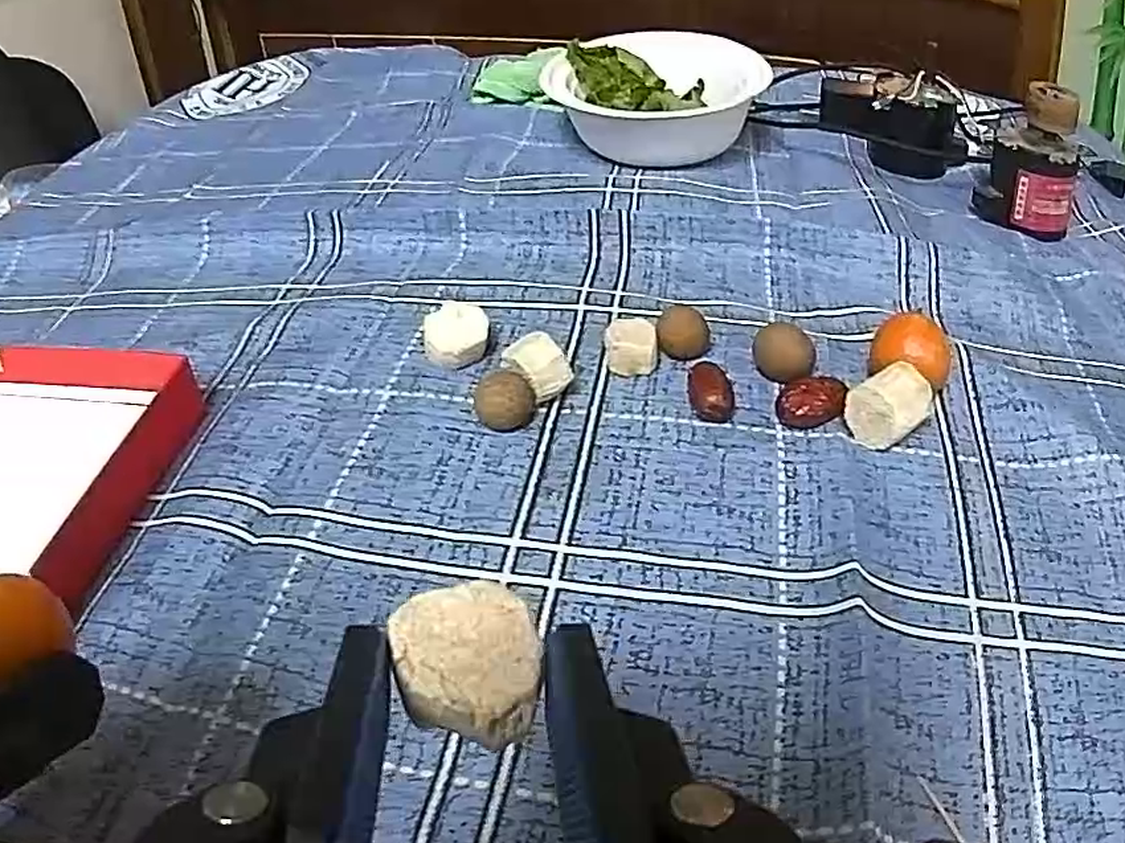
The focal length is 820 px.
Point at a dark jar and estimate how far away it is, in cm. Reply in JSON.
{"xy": [1033, 180], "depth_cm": 34.0}
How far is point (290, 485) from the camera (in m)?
0.282
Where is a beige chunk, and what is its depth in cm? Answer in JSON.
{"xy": [470, 661], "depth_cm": 11.1}
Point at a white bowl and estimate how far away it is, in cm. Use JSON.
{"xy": [662, 129], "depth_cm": 41.6}
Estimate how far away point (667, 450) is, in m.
0.271
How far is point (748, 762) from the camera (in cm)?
18.2
